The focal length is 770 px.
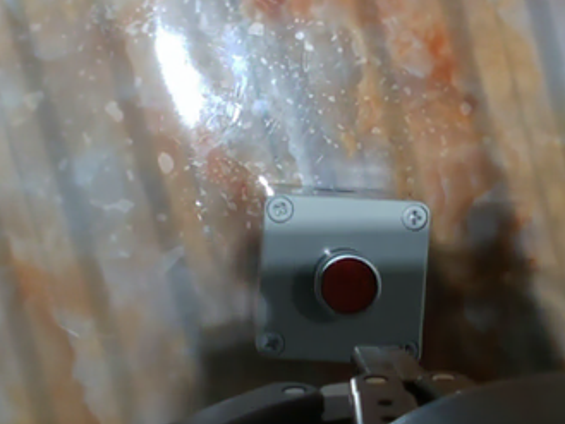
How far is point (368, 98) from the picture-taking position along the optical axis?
0.426 metres

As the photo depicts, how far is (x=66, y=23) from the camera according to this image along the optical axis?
1.349ft

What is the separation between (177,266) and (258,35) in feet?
0.441

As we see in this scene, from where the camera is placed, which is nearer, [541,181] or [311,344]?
[311,344]

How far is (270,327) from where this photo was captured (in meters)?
0.347

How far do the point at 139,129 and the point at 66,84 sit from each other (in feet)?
0.152

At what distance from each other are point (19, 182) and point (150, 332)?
109 mm

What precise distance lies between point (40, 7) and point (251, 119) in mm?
128

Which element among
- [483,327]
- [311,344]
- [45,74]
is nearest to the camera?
[311,344]

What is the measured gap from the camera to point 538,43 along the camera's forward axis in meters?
0.430

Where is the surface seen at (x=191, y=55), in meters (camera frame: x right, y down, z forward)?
(-0.049, -0.085, 0.417)

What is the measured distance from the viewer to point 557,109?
433 mm

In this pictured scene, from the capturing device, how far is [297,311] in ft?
1.138

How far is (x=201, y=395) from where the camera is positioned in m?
0.435

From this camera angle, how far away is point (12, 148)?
41.5 centimetres

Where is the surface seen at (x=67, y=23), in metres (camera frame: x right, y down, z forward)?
(-0.116, -0.102, 0.411)

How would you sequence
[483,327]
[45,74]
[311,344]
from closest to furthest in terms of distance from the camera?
[311,344] → [45,74] → [483,327]

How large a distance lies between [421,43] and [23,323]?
26.7cm

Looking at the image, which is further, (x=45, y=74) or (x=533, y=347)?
(x=533, y=347)

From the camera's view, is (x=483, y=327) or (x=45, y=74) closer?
(x=45, y=74)

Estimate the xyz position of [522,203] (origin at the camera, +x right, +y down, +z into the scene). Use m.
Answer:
(0.133, -0.005, 0.437)

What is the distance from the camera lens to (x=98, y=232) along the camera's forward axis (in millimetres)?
422

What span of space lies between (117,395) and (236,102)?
175 millimetres
